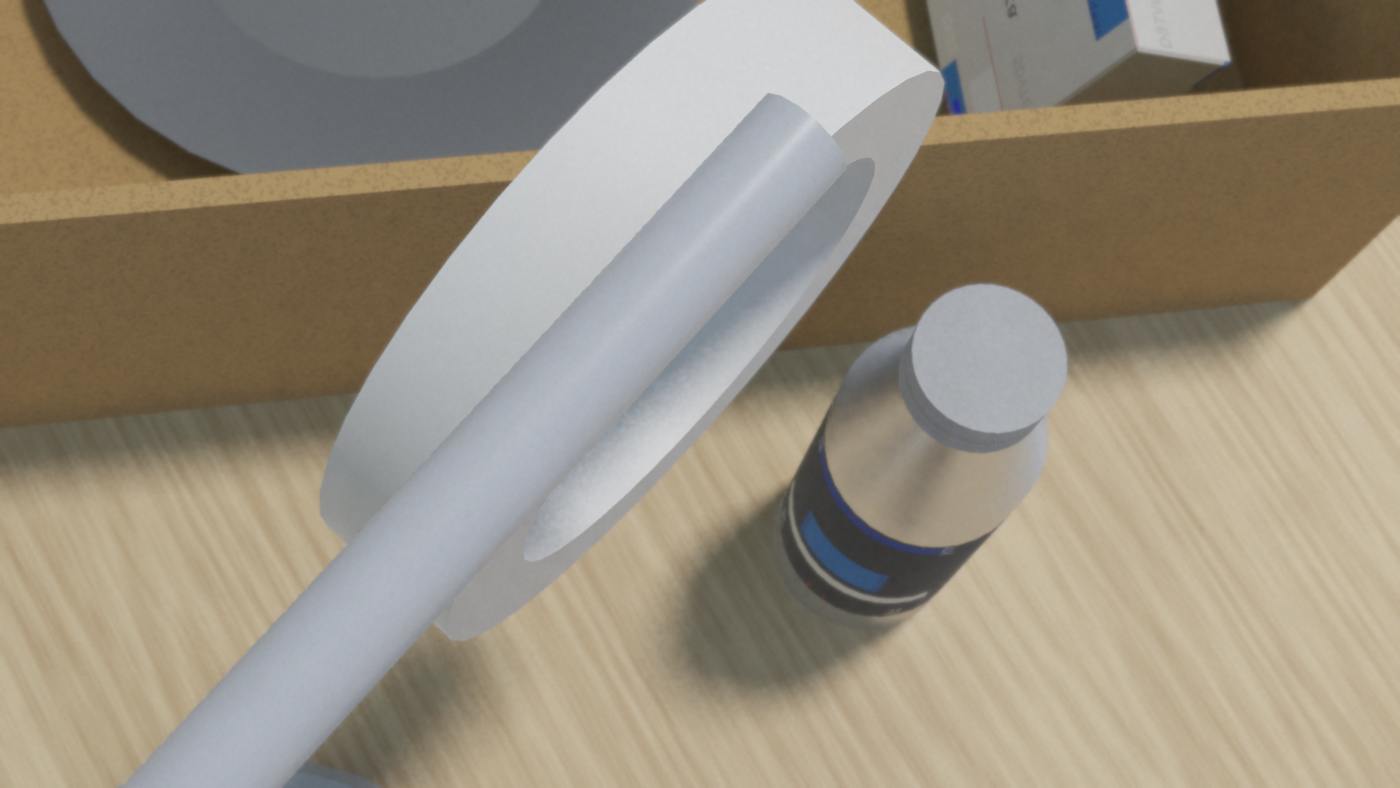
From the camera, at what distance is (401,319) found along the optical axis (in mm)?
472

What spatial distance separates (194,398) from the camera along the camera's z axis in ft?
1.651

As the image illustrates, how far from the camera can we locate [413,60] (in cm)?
54.0

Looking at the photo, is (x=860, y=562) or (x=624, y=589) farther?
(x=624, y=589)

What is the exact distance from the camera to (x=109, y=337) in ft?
1.501

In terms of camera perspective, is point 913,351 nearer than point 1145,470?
Yes

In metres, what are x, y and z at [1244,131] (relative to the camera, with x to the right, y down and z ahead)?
(0.116, -0.056, 0.438)

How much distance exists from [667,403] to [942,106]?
0.248 m

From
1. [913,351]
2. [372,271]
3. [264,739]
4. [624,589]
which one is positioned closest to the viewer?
[264,739]

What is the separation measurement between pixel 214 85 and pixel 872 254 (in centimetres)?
17.7

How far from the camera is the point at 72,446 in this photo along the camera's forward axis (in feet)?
1.655

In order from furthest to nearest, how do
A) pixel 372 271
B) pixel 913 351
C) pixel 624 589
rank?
1. pixel 624 589
2. pixel 372 271
3. pixel 913 351

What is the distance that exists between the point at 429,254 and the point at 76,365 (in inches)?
3.71

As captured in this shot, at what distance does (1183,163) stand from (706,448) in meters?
0.142

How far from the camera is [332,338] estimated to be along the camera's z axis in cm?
47.8

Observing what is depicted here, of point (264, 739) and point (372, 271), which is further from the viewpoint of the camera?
point (372, 271)

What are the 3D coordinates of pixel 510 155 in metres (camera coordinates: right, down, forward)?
(-0.038, -0.048, 0.411)

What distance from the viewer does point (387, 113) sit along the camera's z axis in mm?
528

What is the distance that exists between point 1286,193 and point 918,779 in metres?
0.165

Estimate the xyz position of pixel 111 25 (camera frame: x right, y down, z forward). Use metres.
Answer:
(-0.150, -0.094, 0.524)

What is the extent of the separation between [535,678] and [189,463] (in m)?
0.101

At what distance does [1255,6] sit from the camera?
1.822ft

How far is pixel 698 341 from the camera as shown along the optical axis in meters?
0.335
